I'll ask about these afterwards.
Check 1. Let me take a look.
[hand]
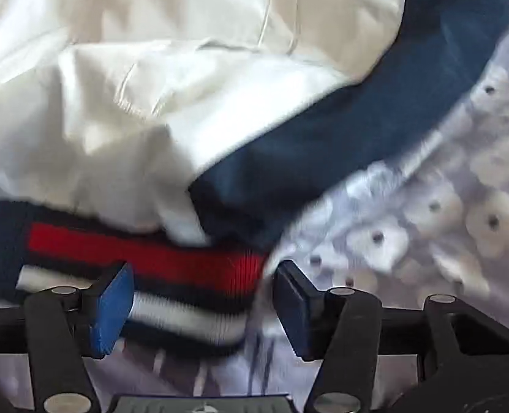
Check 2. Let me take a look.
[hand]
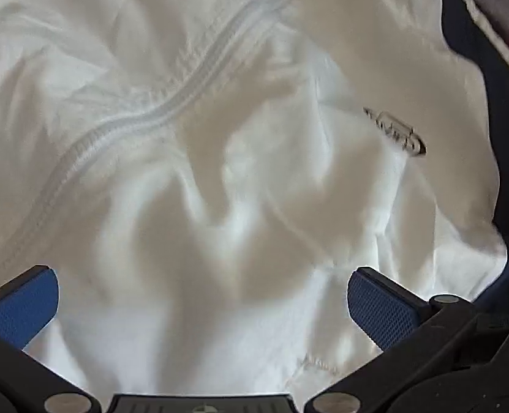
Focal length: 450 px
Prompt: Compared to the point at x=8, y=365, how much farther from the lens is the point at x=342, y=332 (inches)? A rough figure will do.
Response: 7

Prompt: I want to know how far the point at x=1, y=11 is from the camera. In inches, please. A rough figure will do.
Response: 10

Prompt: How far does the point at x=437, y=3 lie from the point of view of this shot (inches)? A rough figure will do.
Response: 13

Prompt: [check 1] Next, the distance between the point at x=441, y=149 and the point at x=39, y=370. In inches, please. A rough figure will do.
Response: 7

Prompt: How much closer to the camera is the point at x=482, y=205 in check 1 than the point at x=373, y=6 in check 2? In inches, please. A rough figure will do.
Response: 6

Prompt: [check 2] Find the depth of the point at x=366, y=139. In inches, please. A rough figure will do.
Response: 11

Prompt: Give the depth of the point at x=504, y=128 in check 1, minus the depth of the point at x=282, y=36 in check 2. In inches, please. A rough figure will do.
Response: -5

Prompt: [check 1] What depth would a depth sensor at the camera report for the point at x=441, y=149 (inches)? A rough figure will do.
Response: 7

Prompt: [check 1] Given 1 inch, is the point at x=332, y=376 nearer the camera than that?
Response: no

